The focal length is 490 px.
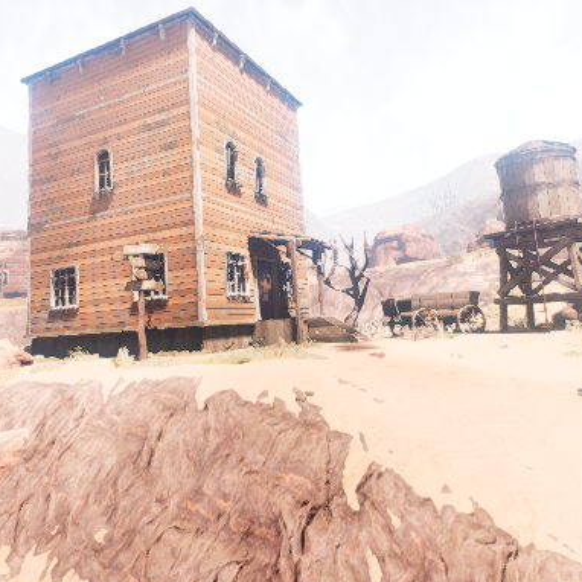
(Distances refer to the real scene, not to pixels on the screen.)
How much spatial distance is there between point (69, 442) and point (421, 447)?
233 inches

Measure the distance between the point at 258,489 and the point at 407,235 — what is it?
45351 mm

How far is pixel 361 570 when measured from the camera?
5074mm

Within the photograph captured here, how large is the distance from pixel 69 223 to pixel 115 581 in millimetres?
14381

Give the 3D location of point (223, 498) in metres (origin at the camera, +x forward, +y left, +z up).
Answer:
(6.35, 0.86, -2.59)

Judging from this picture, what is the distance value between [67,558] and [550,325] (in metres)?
18.3

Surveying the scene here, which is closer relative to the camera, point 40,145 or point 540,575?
point 540,575

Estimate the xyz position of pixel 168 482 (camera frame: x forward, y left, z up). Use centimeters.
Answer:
(693, 170, -261)

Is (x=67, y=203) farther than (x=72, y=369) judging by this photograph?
Yes

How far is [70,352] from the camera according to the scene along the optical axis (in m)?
17.0

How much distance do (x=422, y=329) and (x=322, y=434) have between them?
417 inches

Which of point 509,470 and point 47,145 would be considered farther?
point 47,145

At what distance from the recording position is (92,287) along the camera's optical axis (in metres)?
17.0

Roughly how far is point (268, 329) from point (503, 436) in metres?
10.9

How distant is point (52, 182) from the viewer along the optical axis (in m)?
18.1

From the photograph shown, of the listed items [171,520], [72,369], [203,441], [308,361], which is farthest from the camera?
[72,369]

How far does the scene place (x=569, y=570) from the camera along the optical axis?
444 cm

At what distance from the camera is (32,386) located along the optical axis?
1063cm

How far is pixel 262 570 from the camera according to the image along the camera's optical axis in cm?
543

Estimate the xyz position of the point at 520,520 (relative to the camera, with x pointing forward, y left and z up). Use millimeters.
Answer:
(5052, -2277, -2258)

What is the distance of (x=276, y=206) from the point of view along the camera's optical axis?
19926 millimetres

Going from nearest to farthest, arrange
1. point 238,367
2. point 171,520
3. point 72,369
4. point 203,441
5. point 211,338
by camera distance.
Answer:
point 171,520
point 203,441
point 238,367
point 72,369
point 211,338

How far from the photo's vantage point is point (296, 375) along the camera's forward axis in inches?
323
